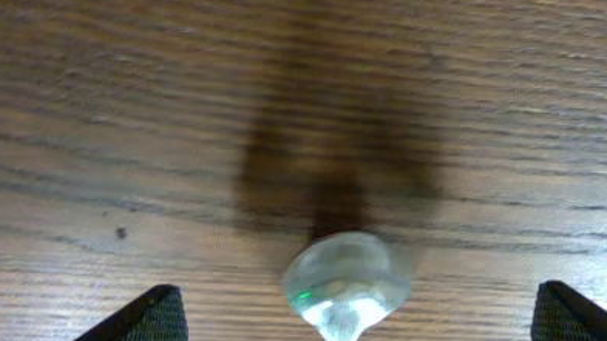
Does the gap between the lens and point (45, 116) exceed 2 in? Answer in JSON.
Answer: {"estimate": true}
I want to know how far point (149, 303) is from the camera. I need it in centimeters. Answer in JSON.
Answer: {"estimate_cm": 9.1}
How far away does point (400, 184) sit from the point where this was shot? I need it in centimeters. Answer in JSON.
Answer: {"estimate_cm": 11.0}
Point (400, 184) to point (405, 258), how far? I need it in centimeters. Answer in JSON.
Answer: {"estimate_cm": 1.9}
